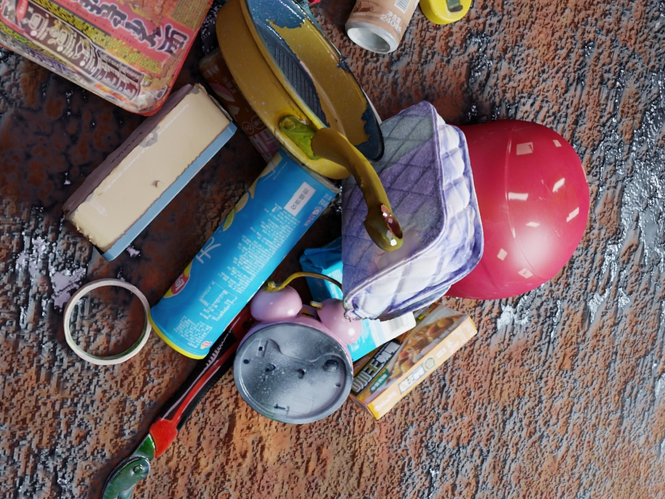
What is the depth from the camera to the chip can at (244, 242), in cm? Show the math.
Opposite edges: (310, 170), (167, 344)
Real span across the view ≈ 21.3 cm
Span in the image = √((310 - 167)² + (344 - 170)²) = 225 px
Focal length ≈ 640 px
Distance = focal length × real span / span in the image = 640 × 21.3 / 225 = 60.6 cm
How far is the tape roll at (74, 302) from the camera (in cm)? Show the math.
Opposite edges: (62, 322), (150, 322)
Real span across the view ≈ 8.6 cm
Span in the image = 150 - 62 = 88 px
Distance = focal length × real span / span in the image = 640 × 8.6 / 88 = 62.5 cm
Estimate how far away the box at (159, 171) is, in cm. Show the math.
Opposite edges: (83, 235), (217, 102)
Real span across the view ≈ 17.3 cm
Span in the image = √((217 - 83)² + (235 - 102)²) = 189 px
Distance = focal length × real span / span in the image = 640 × 17.3 / 189 = 58.6 cm
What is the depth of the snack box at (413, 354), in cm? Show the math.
Opposite edges: (356, 402), (460, 312)
Real span across the view ≈ 15.5 cm
Span in the image = √((460 - 356)² + (402 - 312)²) = 138 px
Distance = focal length × real span / span in the image = 640 × 15.5 / 138 = 71.9 cm
